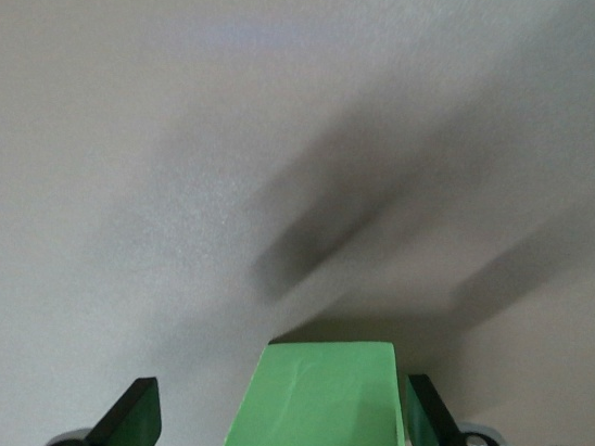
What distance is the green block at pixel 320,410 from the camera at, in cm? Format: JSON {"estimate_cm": 15.3}
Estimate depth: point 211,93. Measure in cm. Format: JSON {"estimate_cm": 15.9}
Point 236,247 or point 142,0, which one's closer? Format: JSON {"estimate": "point 142,0"}
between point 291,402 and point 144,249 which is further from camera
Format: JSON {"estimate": "point 144,249"}
